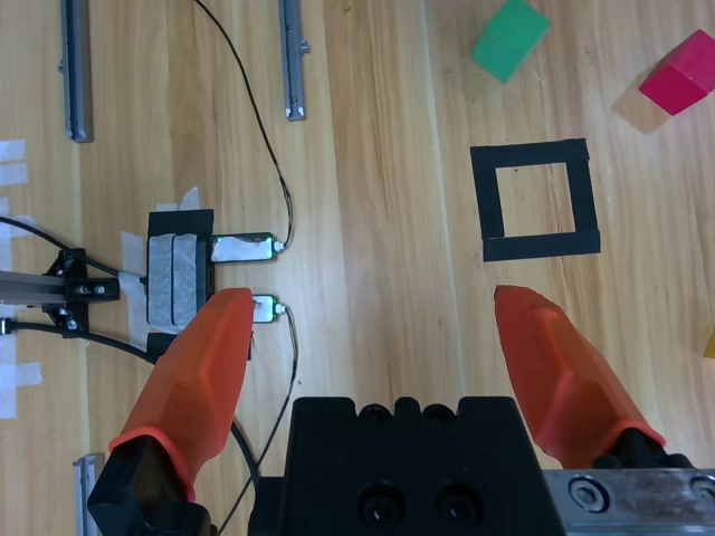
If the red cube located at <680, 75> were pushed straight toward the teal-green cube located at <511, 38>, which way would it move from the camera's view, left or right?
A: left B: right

A

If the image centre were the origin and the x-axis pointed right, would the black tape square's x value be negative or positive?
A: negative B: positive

B

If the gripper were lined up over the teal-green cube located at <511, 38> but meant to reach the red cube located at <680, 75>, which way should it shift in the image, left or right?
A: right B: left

A

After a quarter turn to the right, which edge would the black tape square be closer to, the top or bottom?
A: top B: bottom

B

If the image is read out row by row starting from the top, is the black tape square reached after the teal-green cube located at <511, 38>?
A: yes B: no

A

